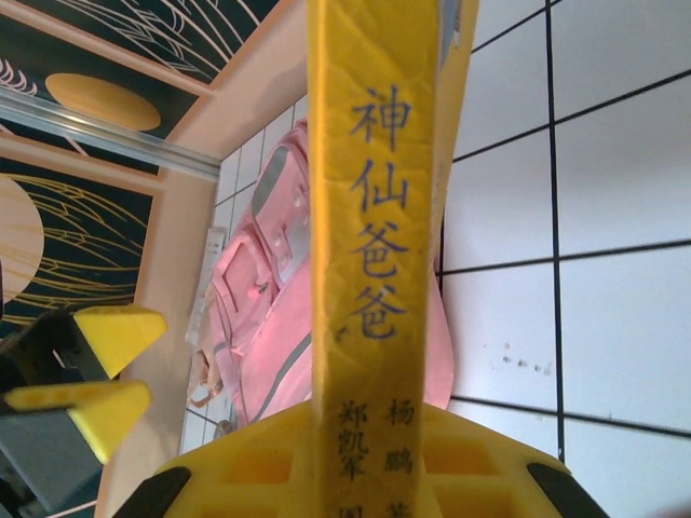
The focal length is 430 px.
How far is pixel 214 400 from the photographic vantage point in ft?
2.308

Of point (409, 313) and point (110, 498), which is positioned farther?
point (110, 498)

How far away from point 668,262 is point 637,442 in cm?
10.1

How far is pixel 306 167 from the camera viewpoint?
0.475 meters

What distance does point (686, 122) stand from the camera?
0.786 feet

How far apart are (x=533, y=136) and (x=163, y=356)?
2.587 ft

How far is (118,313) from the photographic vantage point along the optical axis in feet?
1.036

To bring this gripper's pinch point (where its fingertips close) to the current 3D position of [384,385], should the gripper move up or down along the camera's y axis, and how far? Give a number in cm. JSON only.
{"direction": "up", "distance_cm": 2.0}

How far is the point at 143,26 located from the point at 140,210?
0.405 m

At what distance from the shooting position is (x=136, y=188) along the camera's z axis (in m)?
0.858

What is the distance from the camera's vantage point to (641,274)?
24.4 cm

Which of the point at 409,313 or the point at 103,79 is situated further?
the point at 103,79

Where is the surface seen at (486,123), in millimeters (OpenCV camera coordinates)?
(118, -117, 354)

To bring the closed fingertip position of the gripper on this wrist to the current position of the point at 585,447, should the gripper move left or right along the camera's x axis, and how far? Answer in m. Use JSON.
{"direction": "right", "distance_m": 0.141}

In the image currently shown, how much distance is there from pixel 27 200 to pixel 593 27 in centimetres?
87.0

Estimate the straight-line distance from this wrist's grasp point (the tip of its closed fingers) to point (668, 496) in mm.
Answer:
222

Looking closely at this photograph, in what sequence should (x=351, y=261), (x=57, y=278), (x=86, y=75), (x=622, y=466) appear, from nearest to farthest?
(x=351, y=261) < (x=622, y=466) < (x=86, y=75) < (x=57, y=278)

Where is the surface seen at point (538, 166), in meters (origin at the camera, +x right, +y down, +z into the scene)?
(0.141, -0.071, 0.309)

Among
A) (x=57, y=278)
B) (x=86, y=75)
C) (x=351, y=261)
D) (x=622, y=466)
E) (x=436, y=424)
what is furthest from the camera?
(x=57, y=278)

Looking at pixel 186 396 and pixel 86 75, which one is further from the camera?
pixel 186 396

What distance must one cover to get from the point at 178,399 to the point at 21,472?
70.2 centimetres

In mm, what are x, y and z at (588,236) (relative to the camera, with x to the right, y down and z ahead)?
(156, -17, 271)

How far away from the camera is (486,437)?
0.233 ft

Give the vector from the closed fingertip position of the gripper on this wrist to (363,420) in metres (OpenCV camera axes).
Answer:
(0.000, -0.015, -0.042)

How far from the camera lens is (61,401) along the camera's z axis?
0.685 feet

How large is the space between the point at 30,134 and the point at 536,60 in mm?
842

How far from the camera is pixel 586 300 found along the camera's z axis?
0.871 ft
